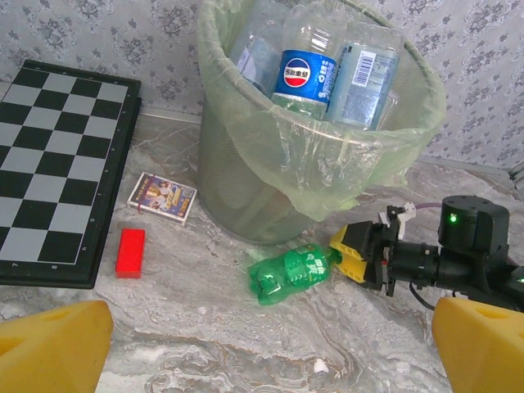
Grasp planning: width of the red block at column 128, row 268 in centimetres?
3.0
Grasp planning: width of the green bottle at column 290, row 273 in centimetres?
5.6
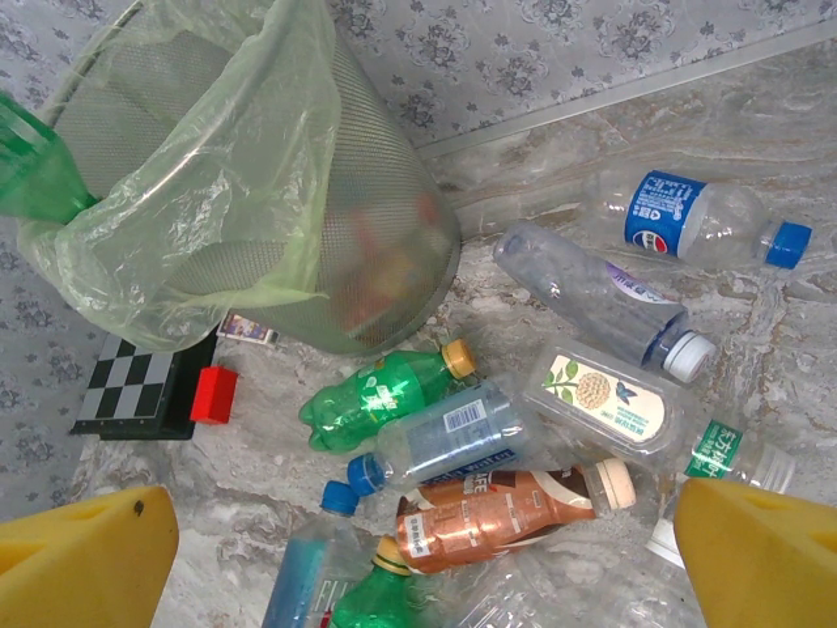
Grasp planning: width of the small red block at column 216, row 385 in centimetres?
3.9
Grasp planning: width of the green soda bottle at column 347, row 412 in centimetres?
4.9
